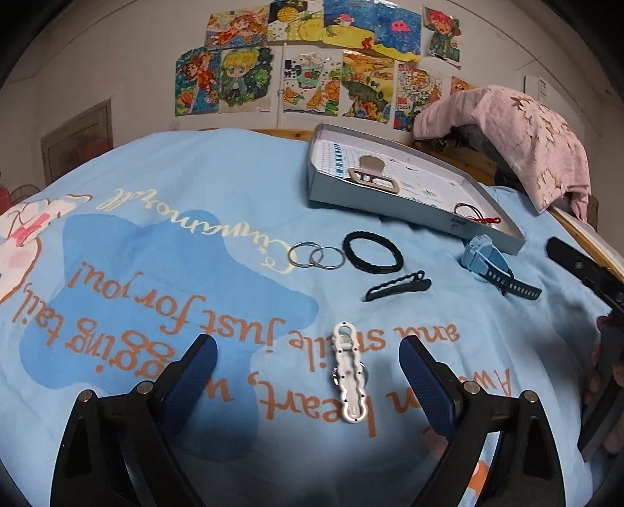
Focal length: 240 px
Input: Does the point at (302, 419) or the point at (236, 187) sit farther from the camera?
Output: the point at (236, 187)
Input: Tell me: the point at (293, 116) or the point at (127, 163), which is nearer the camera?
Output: the point at (127, 163)
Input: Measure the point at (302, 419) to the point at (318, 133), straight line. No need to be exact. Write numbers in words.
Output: forty-two centimetres
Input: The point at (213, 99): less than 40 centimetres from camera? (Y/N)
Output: N
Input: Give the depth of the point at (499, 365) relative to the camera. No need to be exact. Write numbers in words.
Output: eleven centimetres
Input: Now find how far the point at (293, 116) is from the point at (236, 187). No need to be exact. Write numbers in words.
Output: ninety-seven centimetres
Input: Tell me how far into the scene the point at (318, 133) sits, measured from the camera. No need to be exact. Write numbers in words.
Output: thirty-seven centimetres
